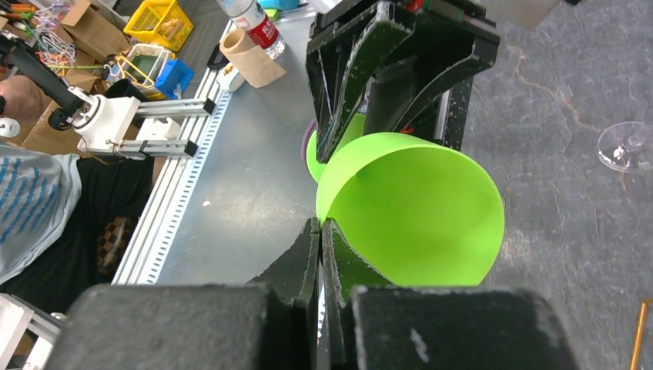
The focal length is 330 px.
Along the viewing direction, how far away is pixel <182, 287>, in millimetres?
35 mm.
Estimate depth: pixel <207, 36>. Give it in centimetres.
242.6 cm.
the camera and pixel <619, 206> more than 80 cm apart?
No.
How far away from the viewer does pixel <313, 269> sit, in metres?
0.089 m.
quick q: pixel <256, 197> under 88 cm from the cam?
Yes.
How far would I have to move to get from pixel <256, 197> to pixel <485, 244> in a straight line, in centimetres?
48.6 cm.
